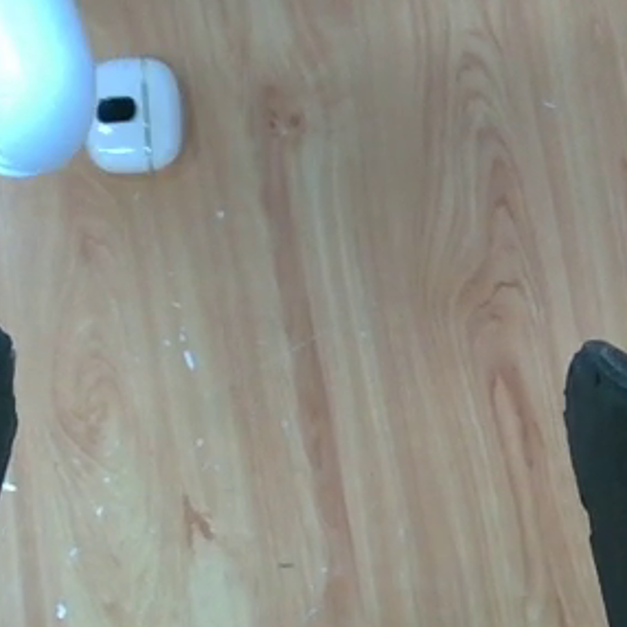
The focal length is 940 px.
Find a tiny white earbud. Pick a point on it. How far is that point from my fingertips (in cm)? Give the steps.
Where the fingertips would meet: pixel (288, 354), depth ≈ 14.9 cm
Tiny white earbud: pixel (139, 126), depth ≈ 42.9 cm
Ahead = object depth − fingertip depth = 42.9 − 14.9 = 28.0 cm
Right of the fingertips ≈ -7.9 cm
Down from the fingertips ≈ -7.0 cm
Distance = √(ahead² + right² + down²) = √(28.0² + (-7.9)² + (-7.0)²) = 29.9 cm
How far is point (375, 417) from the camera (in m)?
0.450
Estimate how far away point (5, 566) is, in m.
0.423
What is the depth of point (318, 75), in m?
0.467
